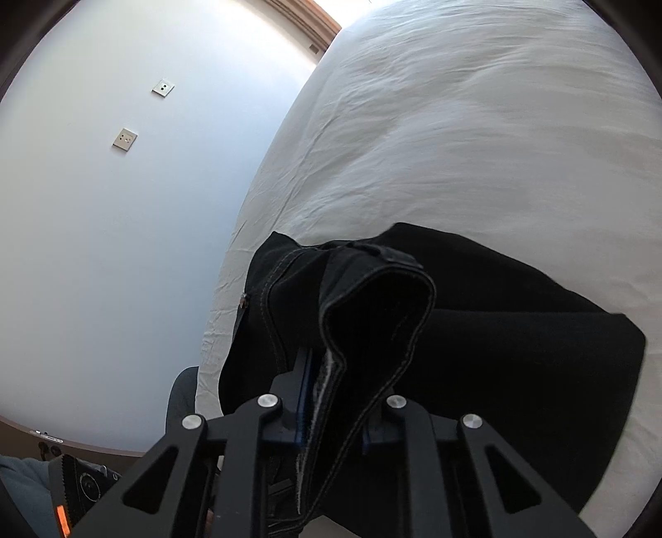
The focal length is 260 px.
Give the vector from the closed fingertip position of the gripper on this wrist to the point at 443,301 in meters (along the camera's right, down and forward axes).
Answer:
(0.063, -0.027, 0.010)

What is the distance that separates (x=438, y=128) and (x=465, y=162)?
58mm

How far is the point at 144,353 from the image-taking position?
32.74 inches

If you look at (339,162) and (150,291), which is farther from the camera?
(150,291)

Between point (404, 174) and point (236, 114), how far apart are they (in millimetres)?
1346

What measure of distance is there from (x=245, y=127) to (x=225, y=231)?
60.7cm

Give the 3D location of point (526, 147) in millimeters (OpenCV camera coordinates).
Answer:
(164, -116, 146)

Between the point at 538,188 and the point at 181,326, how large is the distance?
3.949ft

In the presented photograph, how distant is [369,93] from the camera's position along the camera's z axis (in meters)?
0.29

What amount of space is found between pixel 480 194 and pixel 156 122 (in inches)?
50.52

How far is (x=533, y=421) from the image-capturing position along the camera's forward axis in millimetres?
88

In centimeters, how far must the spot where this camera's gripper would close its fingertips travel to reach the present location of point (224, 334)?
23.7

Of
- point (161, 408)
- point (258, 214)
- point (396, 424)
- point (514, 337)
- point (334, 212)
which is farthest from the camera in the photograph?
point (161, 408)

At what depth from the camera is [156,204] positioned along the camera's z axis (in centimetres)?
85.6

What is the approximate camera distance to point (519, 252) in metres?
0.14

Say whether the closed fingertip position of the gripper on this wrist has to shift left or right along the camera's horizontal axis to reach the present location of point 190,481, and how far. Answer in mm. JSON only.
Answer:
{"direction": "left", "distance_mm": 37}

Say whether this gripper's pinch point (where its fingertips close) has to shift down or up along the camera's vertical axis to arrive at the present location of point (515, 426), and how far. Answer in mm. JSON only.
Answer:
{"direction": "down", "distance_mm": 38}

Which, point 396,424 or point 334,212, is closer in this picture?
point 396,424

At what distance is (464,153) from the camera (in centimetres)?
18.3

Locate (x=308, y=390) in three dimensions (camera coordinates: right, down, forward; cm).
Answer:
(-0.9, 3.9, 8.8)

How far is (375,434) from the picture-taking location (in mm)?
68

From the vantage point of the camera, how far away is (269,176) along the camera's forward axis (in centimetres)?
36.3

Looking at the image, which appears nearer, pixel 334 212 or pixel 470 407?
pixel 470 407

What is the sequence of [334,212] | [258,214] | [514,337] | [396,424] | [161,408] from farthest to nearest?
[161,408]
[258,214]
[334,212]
[514,337]
[396,424]

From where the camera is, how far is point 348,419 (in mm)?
76

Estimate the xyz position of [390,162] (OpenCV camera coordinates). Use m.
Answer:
(0.057, -0.121, 0.229)

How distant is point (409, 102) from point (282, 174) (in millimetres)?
202
